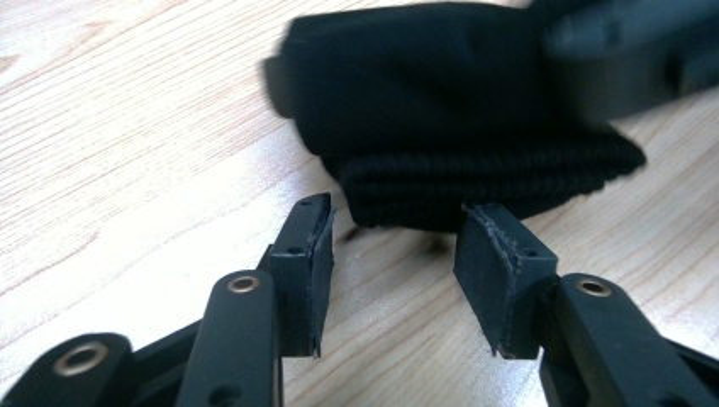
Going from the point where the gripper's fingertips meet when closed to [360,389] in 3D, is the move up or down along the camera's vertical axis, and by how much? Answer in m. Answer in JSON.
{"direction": "down", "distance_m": 0.040}

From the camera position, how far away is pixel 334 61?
7.3cm

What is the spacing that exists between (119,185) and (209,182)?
3.0 centimetres

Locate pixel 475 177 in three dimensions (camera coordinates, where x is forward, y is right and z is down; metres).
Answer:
(0.084, 0.026, -0.006)

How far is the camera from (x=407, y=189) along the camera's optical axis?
82mm

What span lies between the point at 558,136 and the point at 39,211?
152mm

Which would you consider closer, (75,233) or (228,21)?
(75,233)

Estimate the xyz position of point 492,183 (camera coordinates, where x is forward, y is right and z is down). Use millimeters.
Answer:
(85, 31, -5)

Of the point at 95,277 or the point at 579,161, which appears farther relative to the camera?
the point at 95,277

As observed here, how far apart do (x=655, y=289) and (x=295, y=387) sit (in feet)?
0.352

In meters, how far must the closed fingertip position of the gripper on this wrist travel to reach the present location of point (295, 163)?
0.040

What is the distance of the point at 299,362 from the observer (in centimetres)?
9.8

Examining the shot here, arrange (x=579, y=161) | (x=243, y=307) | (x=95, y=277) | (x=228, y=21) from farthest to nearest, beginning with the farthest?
(x=228, y=21) → (x=95, y=277) → (x=579, y=161) → (x=243, y=307)

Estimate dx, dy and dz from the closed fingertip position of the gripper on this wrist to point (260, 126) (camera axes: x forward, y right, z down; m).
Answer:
(0.019, -0.045, -0.035)

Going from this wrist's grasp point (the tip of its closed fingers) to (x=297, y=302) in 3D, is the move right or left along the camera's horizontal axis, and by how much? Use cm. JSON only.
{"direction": "left", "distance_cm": 2.2}

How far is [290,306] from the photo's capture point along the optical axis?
0.234ft

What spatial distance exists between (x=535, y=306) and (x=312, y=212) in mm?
50

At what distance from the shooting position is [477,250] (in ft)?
0.269

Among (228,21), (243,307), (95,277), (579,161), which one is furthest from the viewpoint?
(228,21)

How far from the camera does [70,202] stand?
0.118m

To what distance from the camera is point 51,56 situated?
0.146 m

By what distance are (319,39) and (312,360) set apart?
7.8 cm

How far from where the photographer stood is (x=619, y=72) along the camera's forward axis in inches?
2.55

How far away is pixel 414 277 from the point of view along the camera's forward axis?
4.26 inches

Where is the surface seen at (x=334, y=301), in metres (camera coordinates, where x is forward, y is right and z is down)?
(0.105, -0.007, 0.028)

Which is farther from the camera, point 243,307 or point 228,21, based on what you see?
point 228,21

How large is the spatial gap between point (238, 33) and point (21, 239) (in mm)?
107
